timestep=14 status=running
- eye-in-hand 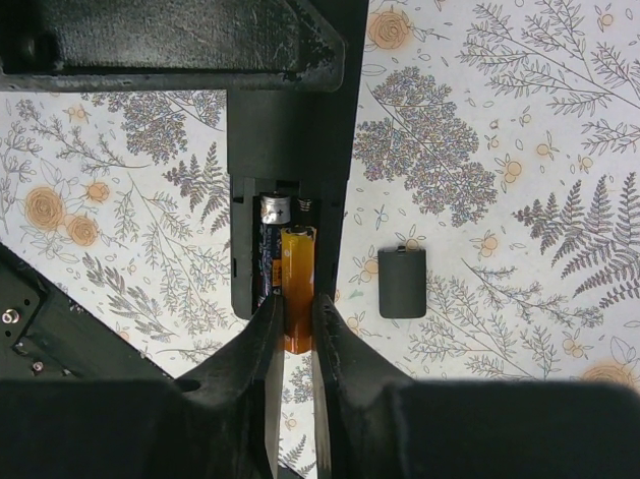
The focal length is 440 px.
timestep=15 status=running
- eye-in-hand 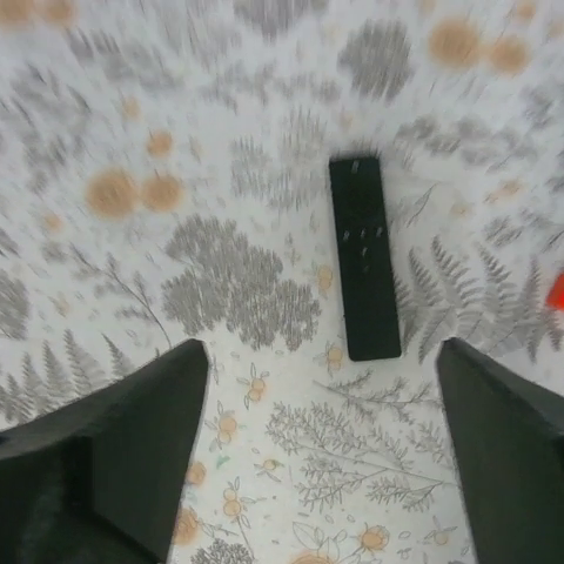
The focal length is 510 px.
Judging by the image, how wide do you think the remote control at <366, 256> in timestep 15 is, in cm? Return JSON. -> {"value_cm": 3.7}
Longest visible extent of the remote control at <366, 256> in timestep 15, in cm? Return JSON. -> {"value_cm": 14.9}
